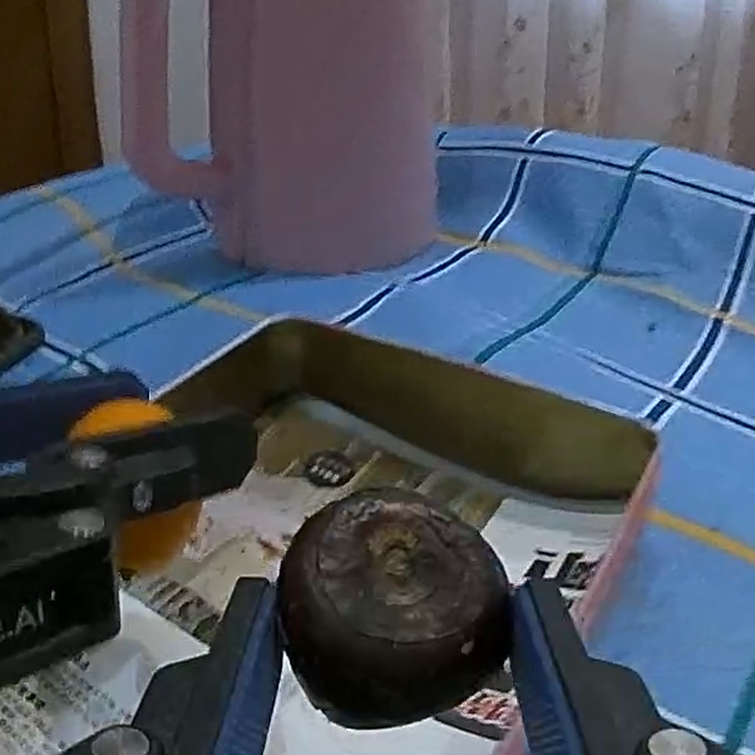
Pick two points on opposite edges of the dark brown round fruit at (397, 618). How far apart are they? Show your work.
Actual size ≈ 3.8 cm
Edge pixels: (373, 489), (417, 721)
Size in the image = √((417 − 373)² + (721 − 489)²) = 236 px
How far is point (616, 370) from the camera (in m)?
0.343
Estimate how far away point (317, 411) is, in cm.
30.1
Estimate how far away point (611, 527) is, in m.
0.241
